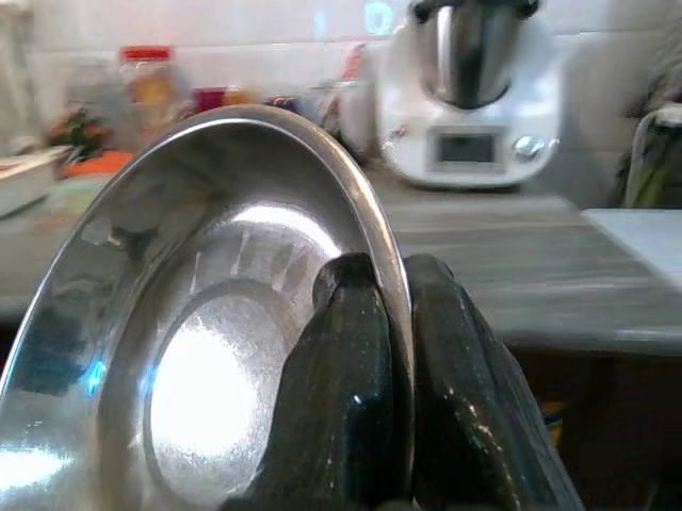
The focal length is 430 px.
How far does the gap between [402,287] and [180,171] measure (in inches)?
4.13

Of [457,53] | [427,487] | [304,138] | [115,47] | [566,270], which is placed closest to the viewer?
[427,487]

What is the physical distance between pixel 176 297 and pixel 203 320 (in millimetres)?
19

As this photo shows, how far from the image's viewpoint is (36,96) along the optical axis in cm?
105.0

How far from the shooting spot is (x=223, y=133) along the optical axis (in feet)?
0.43

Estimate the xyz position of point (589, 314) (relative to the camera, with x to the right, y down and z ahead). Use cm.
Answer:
(19.8, 5.2, 34.4)

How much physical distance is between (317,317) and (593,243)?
0.50 meters

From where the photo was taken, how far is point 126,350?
0.17 m

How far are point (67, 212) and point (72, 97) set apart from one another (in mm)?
497

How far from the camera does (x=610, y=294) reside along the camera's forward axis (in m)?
0.37

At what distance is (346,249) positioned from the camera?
12.3cm

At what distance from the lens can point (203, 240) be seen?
0.547ft

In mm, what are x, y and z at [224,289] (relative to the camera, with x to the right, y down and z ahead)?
(-42, 14, 156)

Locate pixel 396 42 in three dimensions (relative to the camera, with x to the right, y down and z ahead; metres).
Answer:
(0.097, -0.365, 0.761)

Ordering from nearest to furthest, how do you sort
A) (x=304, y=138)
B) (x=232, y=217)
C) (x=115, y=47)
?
(x=304, y=138) → (x=232, y=217) → (x=115, y=47)

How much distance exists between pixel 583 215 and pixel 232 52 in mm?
778

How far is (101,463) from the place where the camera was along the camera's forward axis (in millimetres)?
157

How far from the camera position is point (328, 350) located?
0.213ft

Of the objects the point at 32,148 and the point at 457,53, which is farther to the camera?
the point at 32,148

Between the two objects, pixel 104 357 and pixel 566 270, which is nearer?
pixel 104 357

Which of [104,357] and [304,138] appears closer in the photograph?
[304,138]

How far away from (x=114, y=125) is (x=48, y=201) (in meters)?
0.31

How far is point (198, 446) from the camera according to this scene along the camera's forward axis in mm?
140
